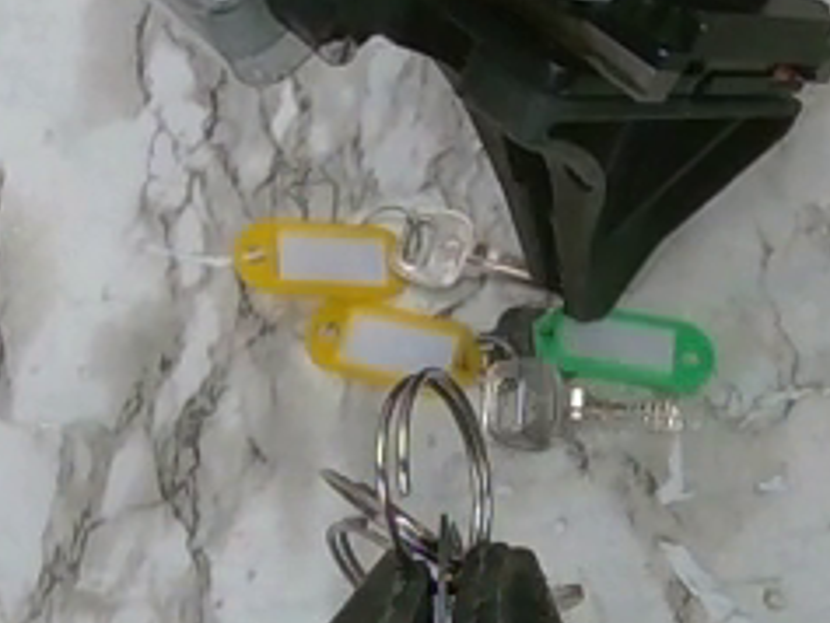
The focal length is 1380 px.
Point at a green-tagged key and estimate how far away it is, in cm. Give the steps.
Position in the image: (660, 355)
Opposite edges: (536, 332), (712, 362)
Span in pixels = √((712 - 536)² + (362 - 332)²) = 179 px
Actual span ≈ 4.8 cm
Depth = focal length × actual span / span in pixels = 1380 × 4.8 / 179 = 37.0 cm
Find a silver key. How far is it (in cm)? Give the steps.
Position in the image: (527, 407)
Opposite edges: (481, 404), (677, 404)
Span in pixels = 677 - 481 = 196 px
Actual span ≈ 5.2 cm
Depth = focal length × actual span / span in pixels = 1380 × 5.2 / 196 = 36.6 cm
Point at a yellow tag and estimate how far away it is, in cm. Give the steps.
Position in the image: (292, 260)
Opposite edges: (236, 259), (390, 259)
Span in pixels = 390 - 236 = 154 px
Actual span ≈ 4.2 cm
Depth = focal length × actual span / span in pixels = 1380 × 4.2 / 154 = 37.6 cm
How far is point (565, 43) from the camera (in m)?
0.256
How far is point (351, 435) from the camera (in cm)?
36.7
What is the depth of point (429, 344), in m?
0.369
